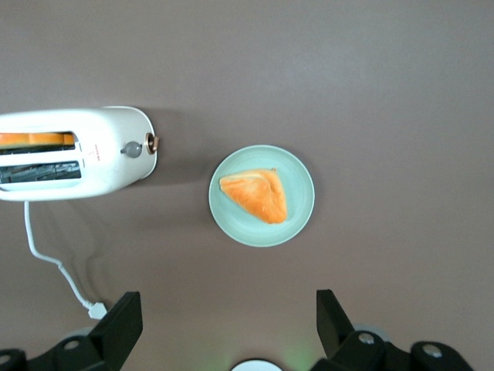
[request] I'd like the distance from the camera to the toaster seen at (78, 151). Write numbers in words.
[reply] forty-two centimetres
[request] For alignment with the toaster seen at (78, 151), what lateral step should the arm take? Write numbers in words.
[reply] twenty-three centimetres left
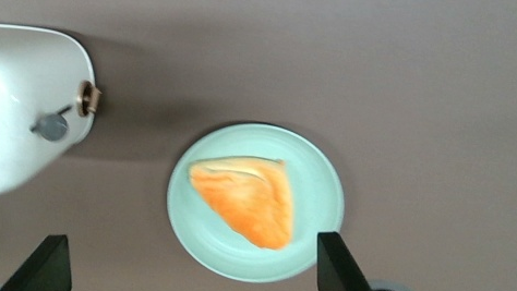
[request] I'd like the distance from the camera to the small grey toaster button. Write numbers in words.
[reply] thirty-five centimetres
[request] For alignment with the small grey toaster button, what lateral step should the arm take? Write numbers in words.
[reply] thirteen centimetres left
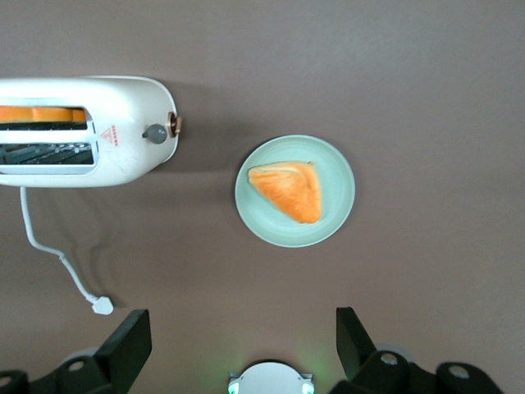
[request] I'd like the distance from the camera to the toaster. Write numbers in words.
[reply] thirty-seven centimetres
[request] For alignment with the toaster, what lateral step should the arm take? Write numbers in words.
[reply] sixteen centimetres left
